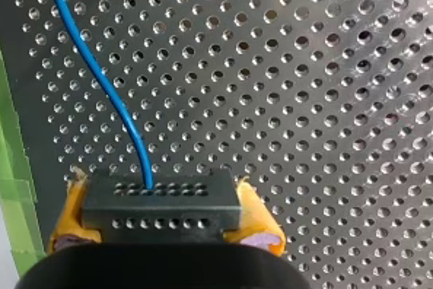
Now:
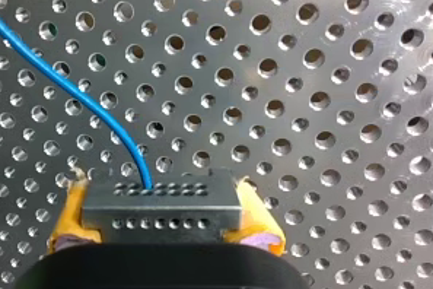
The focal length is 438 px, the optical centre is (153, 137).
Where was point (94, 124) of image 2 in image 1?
[157, 116]
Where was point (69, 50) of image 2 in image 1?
[149, 69]
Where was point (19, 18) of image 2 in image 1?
[120, 45]
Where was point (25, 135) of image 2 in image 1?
[111, 116]
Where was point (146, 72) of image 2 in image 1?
[196, 89]
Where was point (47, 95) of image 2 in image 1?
[130, 94]
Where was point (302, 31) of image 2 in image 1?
[297, 79]
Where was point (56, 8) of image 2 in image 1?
[145, 43]
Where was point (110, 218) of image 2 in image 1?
moved
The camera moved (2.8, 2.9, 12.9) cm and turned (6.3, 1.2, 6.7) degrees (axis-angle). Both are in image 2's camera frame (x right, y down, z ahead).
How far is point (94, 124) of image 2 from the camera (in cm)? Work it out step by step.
Same point in image 1: (157, 116)
Lens distortion: small
Without the rotation = (157, 116) rotated by (-6.3, -1.2, -6.7) degrees = (148, 164)
Parallax in x = 148 - 94 = 54 px
Pixels from centre = 148 - 153 = -5 px
Depth = (focal length * move right - pixels from centre * move ahead) / parallax = (438 * 2.8 - (-5) * 12.9) / 54 = (1226.4 - (-64.5)) / 54 = 1290.9 / 54 = 23.9 cm
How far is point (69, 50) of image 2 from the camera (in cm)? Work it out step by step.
Same point in image 1: (149, 69)
Lens distortion: small
Without the rotation = (149, 69) rotated by (-6.3, -1.2, -6.7) degrees = (135, 119)
Parallax in y = 119 - 50 = 69 px
Pixels from centre = 119 - 137 = -18 px
Depth = (focal length * move down - pixels from centre * move ahead) / parallax = (438 * 2.9 - (-18) * 12.9) / 69 = (1270.2 - (-232.2)) / 69 = 1502.4 / 69 = 21.8 cm
